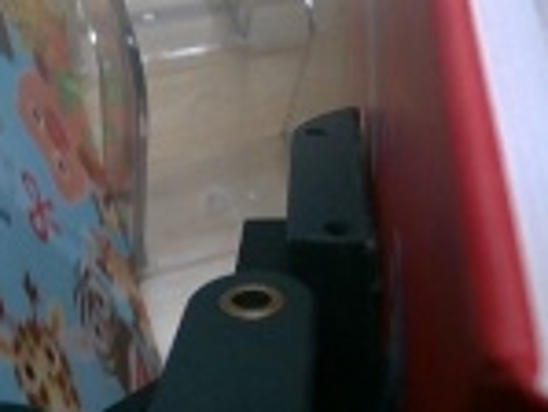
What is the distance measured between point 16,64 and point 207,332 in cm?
21.5

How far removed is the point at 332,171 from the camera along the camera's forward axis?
0.340 feet

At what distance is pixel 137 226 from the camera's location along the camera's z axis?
31.6 cm

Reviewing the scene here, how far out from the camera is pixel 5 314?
0.188 meters

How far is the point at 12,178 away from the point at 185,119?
141 mm

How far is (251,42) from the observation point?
1.263 ft

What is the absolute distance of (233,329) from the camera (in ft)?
0.251

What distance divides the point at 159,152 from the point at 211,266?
57 millimetres

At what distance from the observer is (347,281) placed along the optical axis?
0.289ft

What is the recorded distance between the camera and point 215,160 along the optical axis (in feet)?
1.154

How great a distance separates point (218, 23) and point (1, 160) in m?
0.186

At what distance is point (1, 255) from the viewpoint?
7.82 inches

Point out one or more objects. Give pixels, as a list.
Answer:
- clear acrylic book rack (174,1)

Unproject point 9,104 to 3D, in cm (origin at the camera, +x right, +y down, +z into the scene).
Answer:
(-7.9, -3.1, 24.4)

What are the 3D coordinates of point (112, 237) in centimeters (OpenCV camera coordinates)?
(-5.9, 1.1, 29.9)
